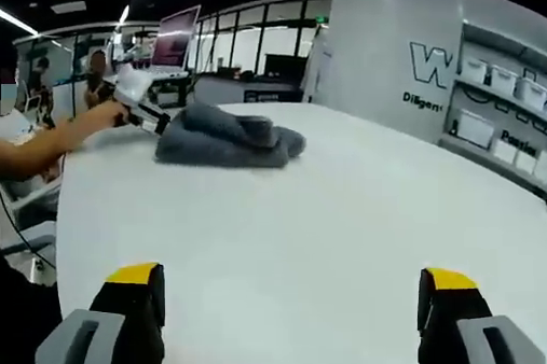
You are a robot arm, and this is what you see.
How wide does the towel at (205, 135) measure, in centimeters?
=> 8.8
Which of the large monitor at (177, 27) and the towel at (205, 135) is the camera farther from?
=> large monitor
